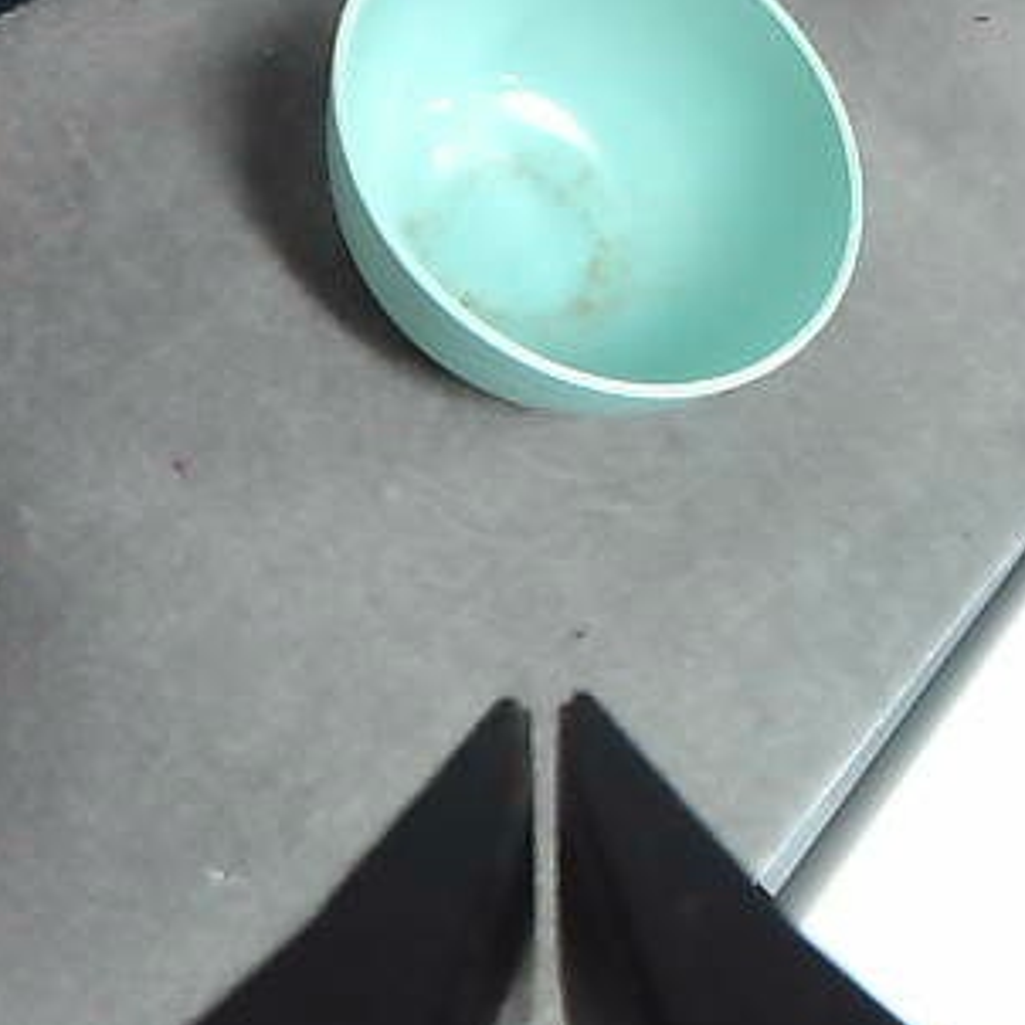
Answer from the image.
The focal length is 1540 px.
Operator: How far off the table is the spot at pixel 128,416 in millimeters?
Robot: 0
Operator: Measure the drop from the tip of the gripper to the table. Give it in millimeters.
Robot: 191
